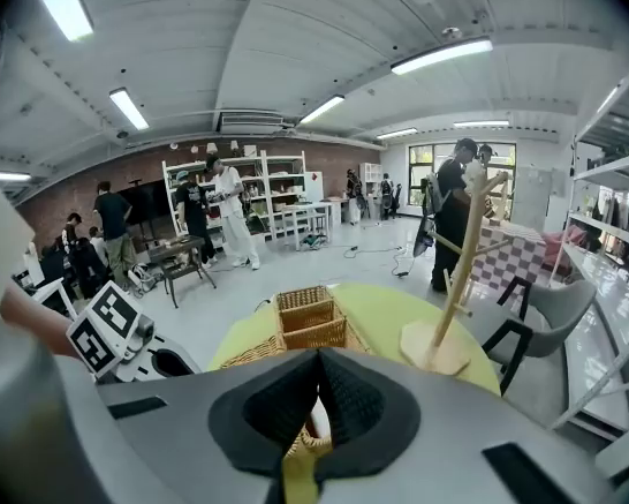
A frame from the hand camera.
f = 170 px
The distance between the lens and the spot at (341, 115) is 348 cm.
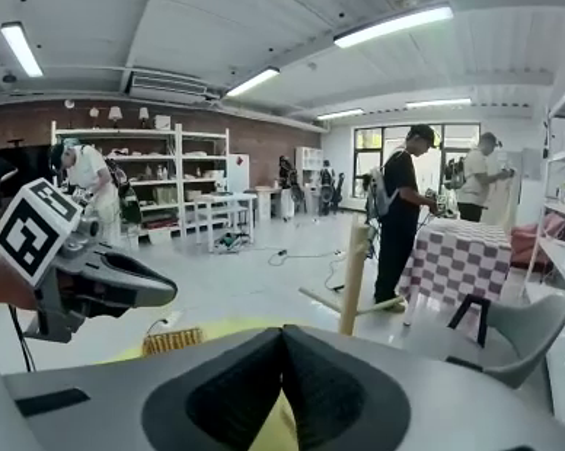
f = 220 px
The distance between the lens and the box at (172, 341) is 40 cm.
